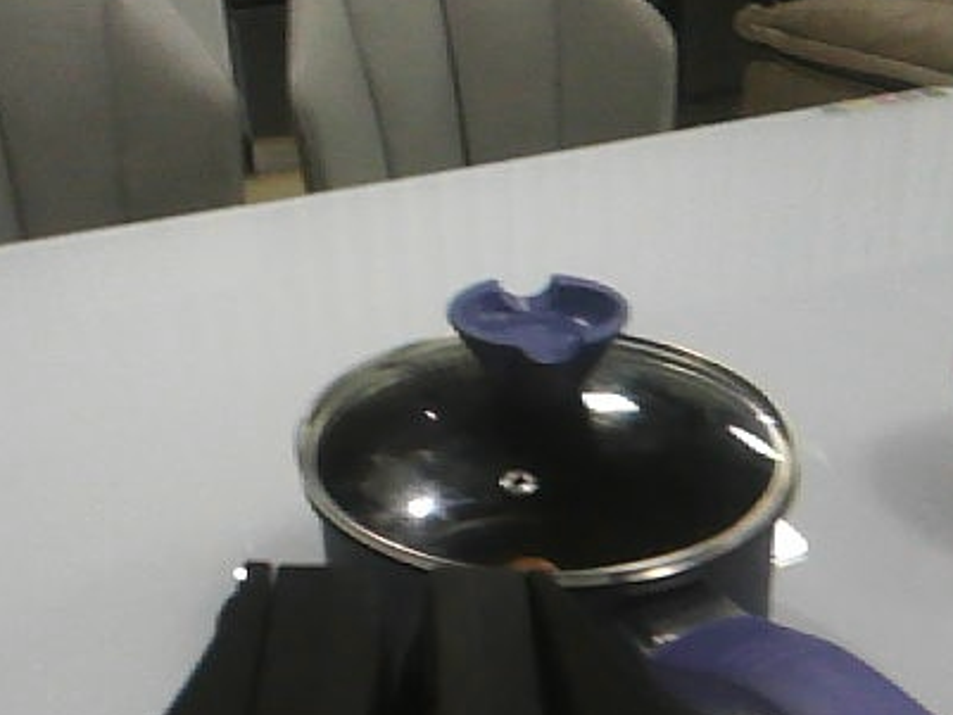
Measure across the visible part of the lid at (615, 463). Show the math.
True size: about 17.0 cm
Edges: (300, 431), (792, 481)
Size in the image = sqrt((792 - 300)^2 + (481 - 431)^2) = 495 px
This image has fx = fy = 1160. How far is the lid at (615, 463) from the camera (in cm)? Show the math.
Depth = focal length * true size / size in the image = 1160 * 17.0 / 495 = 39.8 cm
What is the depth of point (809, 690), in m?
0.277
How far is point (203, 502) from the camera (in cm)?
54.5
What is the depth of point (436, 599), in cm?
10.7
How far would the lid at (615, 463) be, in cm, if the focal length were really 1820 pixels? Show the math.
Depth = focal length * true size / size in the image = 1820 * 17.0 / 495 = 62.5 cm
